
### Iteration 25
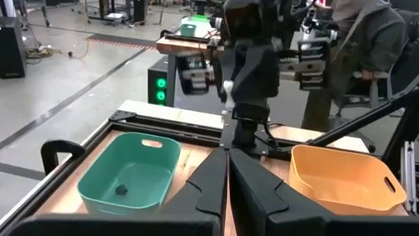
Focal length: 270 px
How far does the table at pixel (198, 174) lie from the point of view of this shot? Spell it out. Eight centimetres
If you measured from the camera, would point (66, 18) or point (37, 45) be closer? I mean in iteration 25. Point (37, 45)

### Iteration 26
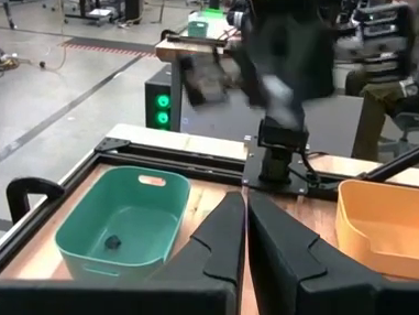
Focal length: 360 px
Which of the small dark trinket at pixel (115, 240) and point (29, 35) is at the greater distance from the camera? Point (29, 35)
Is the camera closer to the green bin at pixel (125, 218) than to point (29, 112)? Yes
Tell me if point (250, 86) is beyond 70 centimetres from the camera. No

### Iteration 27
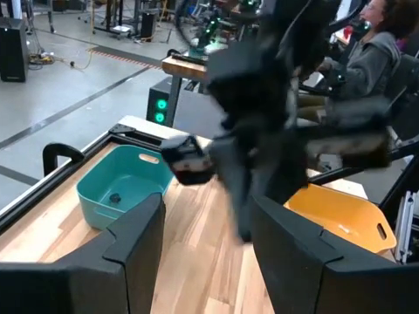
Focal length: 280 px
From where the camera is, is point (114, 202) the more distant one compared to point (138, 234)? Yes
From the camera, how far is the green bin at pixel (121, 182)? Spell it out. Sixty-three centimetres
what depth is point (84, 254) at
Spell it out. Six centimetres

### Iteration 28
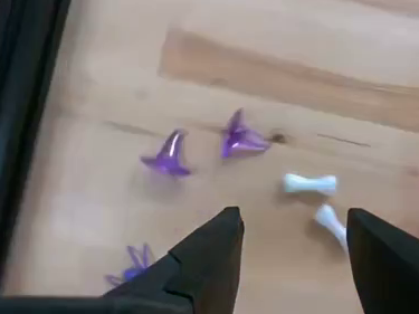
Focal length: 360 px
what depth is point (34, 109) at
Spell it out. Eighteen centimetres

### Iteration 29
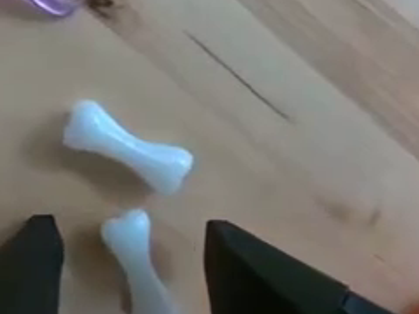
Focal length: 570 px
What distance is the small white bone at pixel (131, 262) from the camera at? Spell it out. Eleven centimetres

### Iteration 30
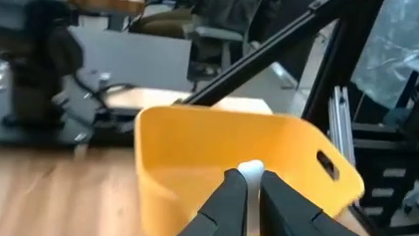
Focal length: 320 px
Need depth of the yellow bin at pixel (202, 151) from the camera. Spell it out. Thirty-seven centimetres
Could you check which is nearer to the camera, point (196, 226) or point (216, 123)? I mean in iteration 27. Point (196, 226)
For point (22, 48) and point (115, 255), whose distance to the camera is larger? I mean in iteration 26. Point (22, 48)
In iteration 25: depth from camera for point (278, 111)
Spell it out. One hundred sixty-eight centimetres
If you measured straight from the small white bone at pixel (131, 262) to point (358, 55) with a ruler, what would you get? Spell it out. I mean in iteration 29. Six centimetres
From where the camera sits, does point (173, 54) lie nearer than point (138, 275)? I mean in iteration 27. No
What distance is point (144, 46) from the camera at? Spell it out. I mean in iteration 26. Five hundred three centimetres
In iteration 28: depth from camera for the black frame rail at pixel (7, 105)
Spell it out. Eighteen centimetres
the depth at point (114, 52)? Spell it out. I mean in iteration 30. One hundred thirty-seven centimetres
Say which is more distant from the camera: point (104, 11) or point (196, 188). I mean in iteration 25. Point (104, 11)
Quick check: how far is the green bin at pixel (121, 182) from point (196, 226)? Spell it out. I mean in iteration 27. Twenty centimetres
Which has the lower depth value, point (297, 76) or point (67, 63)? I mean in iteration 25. Point (297, 76)
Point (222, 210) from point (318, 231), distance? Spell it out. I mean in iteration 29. Two centimetres
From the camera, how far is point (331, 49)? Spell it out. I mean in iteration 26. Twenty-seven centimetres
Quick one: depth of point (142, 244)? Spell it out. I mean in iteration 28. Eighteen centimetres
